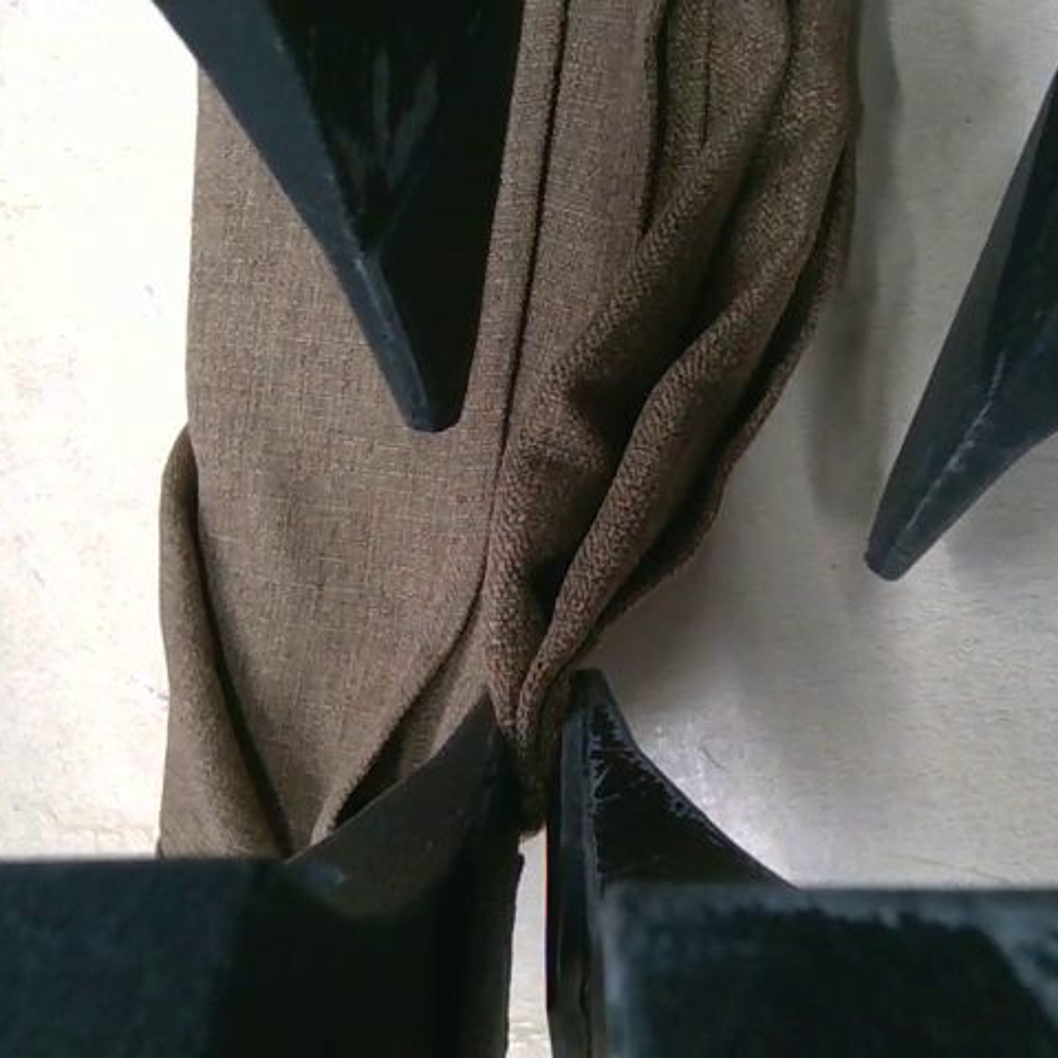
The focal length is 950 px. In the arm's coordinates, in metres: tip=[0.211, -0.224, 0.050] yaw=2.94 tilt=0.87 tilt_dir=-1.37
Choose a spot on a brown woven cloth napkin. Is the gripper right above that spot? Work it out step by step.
Brown woven cloth napkin: at (404, 567)
Where the gripper would land: (646, 657)
Gap right in the image ≈ -0.045 m
Gap up in the image ≈ 0.017 m
Image right, in the arm's axes = (cos(yaw), sin(yaw)) = (cos(2.94), sin(2.94)) = (-0.980, 0.200)
Image up, in the arm's axes = (-sin(yaw), cos(yaw)) = (-0.200, -0.980)
Move = gap right * image right + gap up * image up = -0.045 * (-0.980, 0.200) + 0.017 * (-0.200, -0.980) = (0.041, -0.026) m
New position = tip + move = (0.211, -0.224) + (0.041, -0.026) = (0.252, -0.250) m
Distance to move = sqrt(0.041^2 + (-0.026)^2) = 0.049 m
Lined up (within 0.02 m)? 0.049 >= 0.02, so no
